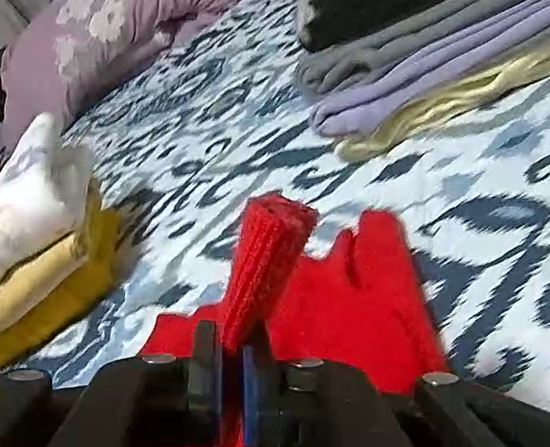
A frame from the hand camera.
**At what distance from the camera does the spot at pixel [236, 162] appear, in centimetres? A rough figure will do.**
approx. 62 cm

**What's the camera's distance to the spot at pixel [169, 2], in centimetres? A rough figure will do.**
approx. 122 cm

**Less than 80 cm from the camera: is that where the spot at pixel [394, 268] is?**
yes

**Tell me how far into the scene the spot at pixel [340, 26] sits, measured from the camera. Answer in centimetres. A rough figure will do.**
approx. 47 cm

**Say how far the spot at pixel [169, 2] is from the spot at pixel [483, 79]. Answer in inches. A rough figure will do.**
approx. 37 in

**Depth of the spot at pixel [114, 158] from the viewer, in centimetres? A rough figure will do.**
approx. 93 cm

